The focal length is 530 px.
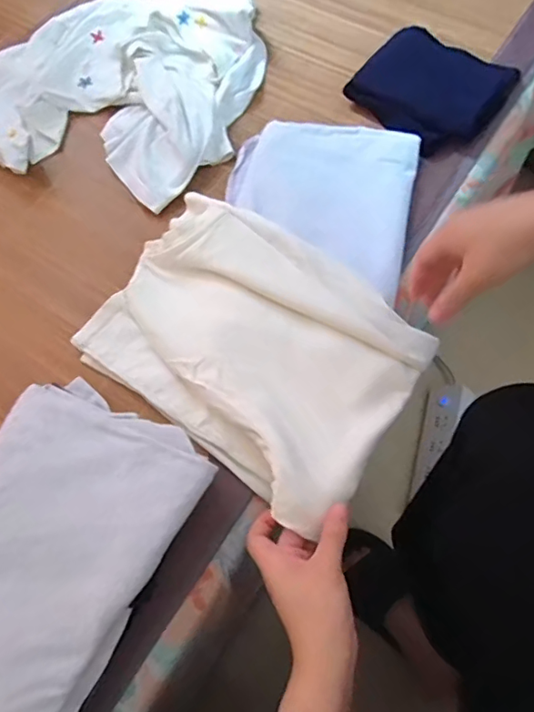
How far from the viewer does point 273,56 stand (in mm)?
697

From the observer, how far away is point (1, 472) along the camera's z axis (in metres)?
0.405

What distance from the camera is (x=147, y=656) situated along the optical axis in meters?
0.423

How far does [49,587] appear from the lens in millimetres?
370

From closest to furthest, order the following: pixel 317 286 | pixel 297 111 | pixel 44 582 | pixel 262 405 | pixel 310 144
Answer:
pixel 44 582
pixel 262 405
pixel 317 286
pixel 310 144
pixel 297 111

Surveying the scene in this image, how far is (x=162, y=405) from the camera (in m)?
0.497

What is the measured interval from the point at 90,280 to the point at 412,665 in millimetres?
617

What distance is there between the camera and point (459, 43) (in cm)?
68.4

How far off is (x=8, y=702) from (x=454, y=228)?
0.467 m

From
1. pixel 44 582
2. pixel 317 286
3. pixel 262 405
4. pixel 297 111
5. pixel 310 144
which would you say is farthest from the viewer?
pixel 297 111

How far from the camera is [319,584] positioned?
380 mm

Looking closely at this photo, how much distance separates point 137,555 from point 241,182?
1.299ft

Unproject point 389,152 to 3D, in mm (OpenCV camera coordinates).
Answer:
(132, -218, 588)

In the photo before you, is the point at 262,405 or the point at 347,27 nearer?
the point at 262,405

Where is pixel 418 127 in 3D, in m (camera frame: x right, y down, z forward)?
(0.171, -0.256, 0.619)

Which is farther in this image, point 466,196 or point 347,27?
point 347,27

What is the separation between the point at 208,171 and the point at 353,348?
0.290m

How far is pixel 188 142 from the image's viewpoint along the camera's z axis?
0.606 m

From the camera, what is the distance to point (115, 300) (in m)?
0.539

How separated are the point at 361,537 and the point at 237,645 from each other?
241 millimetres

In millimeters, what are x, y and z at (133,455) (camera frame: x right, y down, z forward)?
(-107, 80, 413)

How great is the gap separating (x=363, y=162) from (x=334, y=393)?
26.4 centimetres
